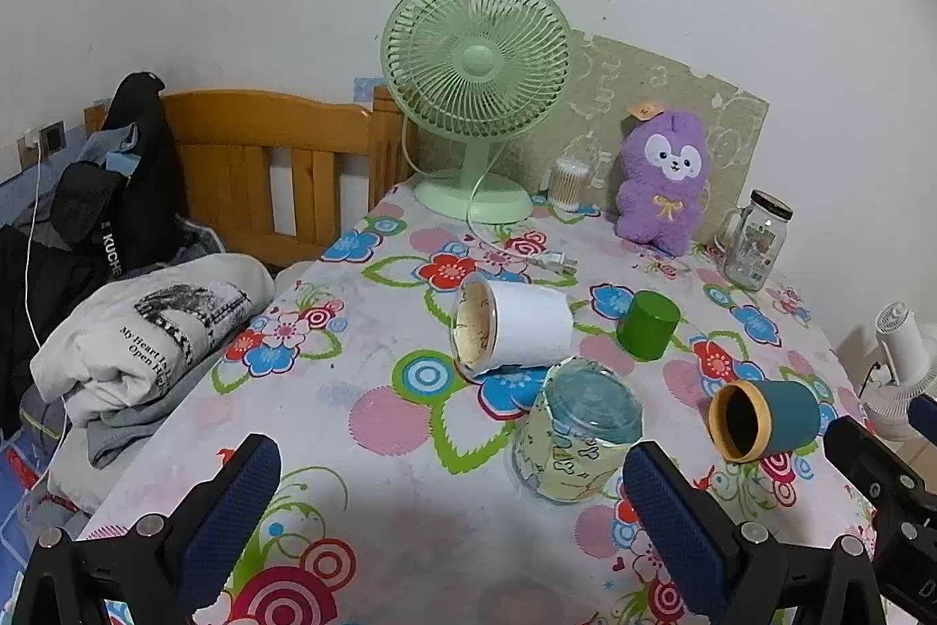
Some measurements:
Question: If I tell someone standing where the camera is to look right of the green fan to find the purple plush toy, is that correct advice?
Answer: yes

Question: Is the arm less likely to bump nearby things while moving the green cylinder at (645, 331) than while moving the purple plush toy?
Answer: yes

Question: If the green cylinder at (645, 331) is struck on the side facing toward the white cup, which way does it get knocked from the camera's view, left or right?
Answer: right

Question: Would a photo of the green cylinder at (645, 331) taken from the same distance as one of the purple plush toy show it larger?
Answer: no

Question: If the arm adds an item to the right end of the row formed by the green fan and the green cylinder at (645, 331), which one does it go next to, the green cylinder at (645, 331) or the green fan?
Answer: the green cylinder

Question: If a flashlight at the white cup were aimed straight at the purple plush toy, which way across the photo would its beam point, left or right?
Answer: right

